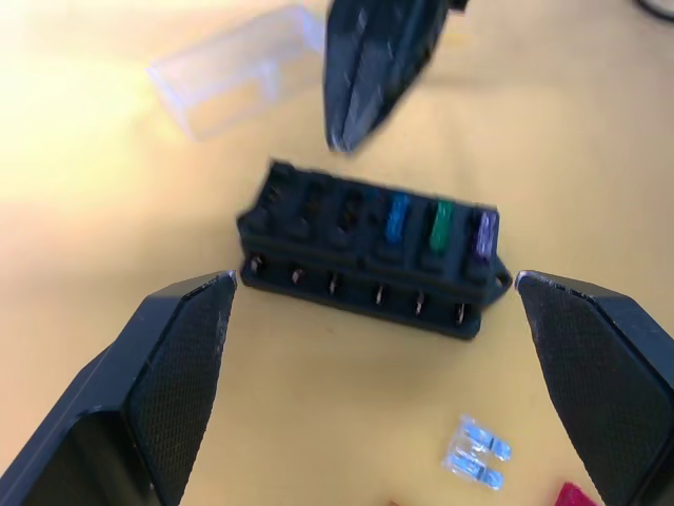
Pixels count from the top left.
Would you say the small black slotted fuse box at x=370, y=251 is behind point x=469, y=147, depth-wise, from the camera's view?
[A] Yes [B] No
B

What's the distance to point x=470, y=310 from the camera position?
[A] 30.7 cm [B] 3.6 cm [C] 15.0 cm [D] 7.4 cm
C

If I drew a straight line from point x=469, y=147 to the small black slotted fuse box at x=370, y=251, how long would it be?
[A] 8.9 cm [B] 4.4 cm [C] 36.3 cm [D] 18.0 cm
A

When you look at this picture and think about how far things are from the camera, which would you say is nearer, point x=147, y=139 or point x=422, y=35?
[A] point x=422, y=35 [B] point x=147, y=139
A

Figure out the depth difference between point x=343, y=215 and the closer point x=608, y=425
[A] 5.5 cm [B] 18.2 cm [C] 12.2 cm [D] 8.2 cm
D

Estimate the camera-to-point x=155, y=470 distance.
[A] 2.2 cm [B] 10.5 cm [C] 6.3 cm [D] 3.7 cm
C

